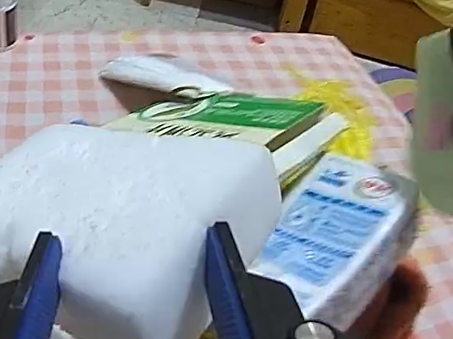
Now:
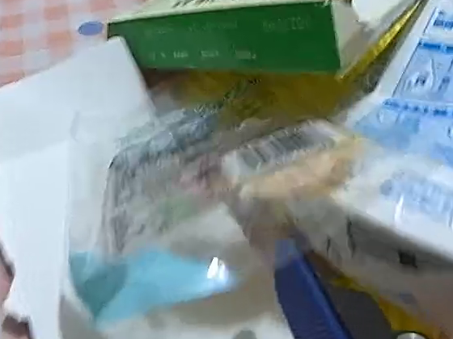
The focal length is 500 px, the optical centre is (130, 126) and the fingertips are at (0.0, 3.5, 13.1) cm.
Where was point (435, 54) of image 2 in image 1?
[312, 200]
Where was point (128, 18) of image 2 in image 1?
[109, 126]
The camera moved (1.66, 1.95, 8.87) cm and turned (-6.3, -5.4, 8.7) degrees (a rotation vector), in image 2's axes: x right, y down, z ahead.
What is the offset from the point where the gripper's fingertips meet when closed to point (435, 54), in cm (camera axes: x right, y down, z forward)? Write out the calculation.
Same point in image 1: (312, 200)
Lens distortion: too large to triangulate
Depth by eye: about 13.6 cm
Right of the camera: about 9.7 cm
Down from the camera: about -2.3 cm
Offset = (right, down, depth) - fingertips = (9.7, -2.3, 13.6) - (0.0, 3.5, 13.1) = (9.7, -5.8, 0.5) cm
Between the fingers? no
